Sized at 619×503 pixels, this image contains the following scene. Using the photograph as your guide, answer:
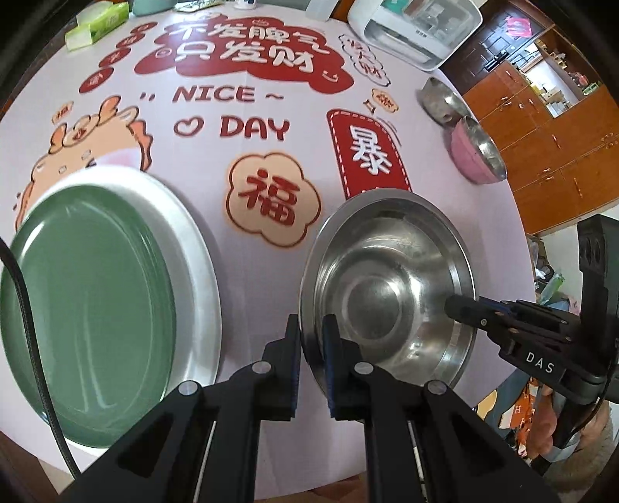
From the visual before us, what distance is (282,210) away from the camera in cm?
19.3

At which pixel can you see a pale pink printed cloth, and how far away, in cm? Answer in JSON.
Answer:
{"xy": [248, 271], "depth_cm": 17.2}

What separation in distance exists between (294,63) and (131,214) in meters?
0.31

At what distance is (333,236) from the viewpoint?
0.12m

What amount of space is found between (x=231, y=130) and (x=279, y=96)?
0.08 metres

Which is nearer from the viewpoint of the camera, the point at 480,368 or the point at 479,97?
the point at 480,368

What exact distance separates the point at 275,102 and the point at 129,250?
0.21 metres

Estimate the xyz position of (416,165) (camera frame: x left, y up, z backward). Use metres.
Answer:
(-0.145, 0.129, -0.275)

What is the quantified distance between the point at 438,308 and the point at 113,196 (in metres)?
0.26

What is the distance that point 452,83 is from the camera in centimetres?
186.8

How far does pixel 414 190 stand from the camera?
0.850 ft

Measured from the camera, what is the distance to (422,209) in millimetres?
153

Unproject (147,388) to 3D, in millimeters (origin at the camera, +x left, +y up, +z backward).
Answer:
(91, -71, -98)

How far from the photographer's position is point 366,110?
10.69 inches

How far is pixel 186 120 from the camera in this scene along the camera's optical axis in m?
0.18

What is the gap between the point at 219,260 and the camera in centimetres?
16.7

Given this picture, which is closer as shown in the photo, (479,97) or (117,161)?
(117,161)

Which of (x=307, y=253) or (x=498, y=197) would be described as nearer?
(x=307, y=253)
